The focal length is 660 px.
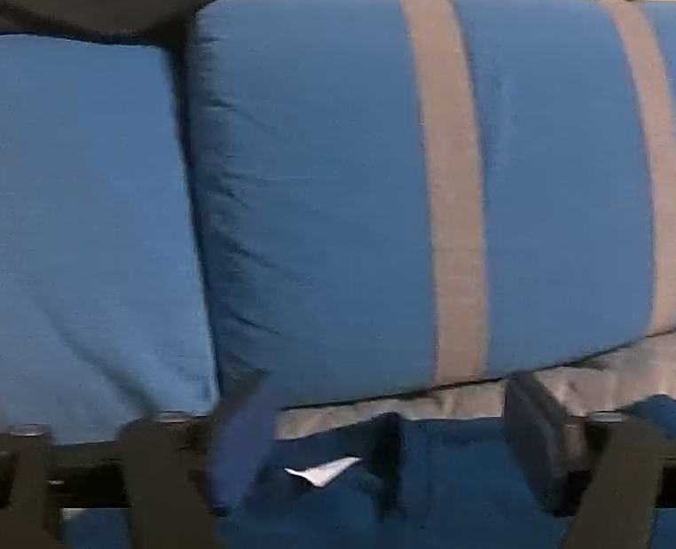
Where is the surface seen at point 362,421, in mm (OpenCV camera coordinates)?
(16, 100, 437)

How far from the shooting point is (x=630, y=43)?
1.627ft

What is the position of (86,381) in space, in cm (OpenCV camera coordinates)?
(-16.8, 7.2, 41.3)

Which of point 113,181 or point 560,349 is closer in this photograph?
point 113,181

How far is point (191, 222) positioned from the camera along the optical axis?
451 millimetres

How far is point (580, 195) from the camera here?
19.19 inches

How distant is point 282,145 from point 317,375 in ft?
0.541

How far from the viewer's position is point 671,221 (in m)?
0.512

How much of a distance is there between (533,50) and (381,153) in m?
0.153

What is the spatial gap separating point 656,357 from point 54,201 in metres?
0.489

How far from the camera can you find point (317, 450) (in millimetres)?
420

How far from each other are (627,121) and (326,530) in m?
0.391

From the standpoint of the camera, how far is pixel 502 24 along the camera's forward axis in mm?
474

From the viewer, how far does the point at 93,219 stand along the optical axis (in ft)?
1.353

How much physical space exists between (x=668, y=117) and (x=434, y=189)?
23.0 centimetres

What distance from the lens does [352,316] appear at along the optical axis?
463 millimetres

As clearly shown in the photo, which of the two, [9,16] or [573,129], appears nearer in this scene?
[9,16]

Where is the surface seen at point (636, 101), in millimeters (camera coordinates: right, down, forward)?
(248, -143, 494)

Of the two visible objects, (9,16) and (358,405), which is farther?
(358,405)

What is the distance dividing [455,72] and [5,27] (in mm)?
330

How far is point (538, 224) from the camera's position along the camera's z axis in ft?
1.581
